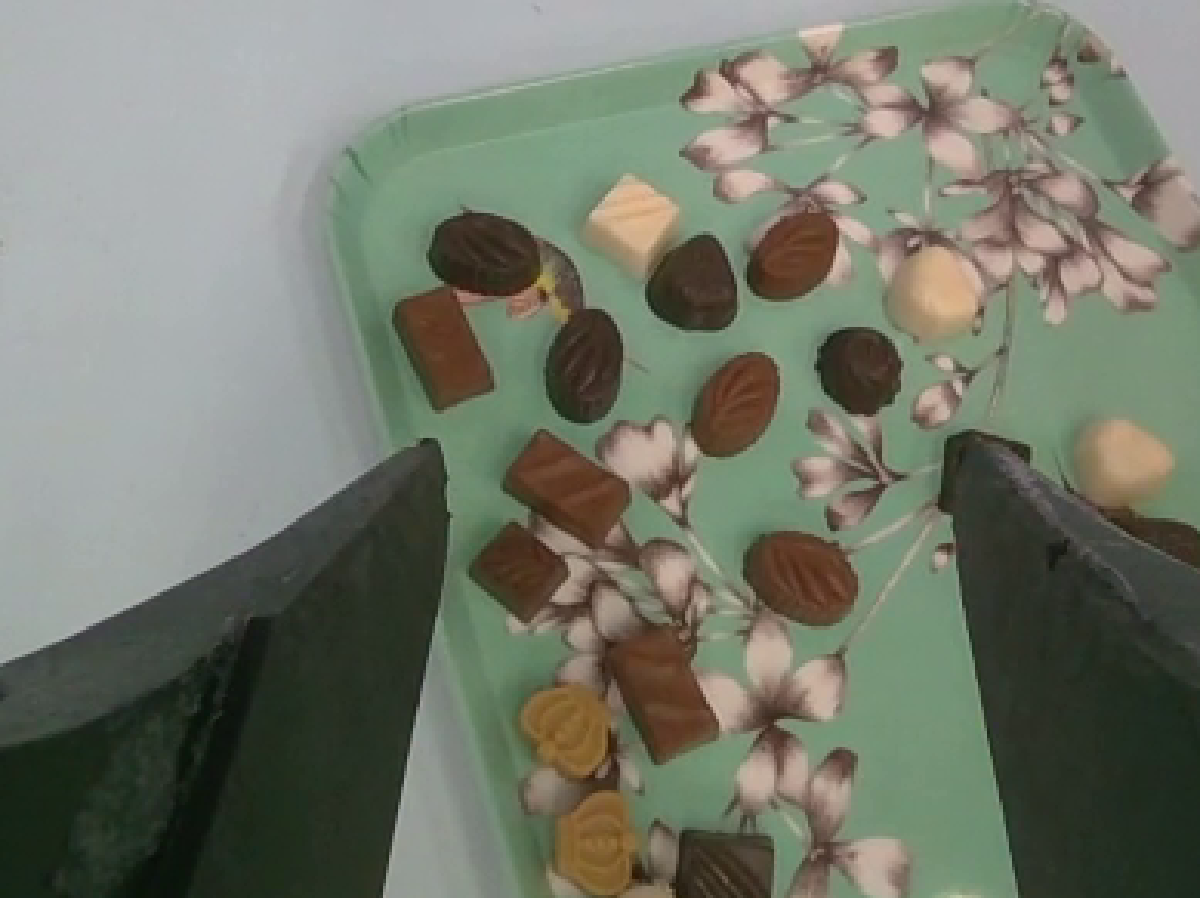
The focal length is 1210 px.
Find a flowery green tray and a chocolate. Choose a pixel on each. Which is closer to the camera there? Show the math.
Flowery green tray: at (982, 128), depth ≈ 46.4 cm
Chocolate: at (692, 288), depth ≈ 39.3 cm
Comparison: 39.3 < 46.4
Answer: chocolate
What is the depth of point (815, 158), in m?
0.44
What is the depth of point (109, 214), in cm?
38.2
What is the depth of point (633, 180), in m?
0.41
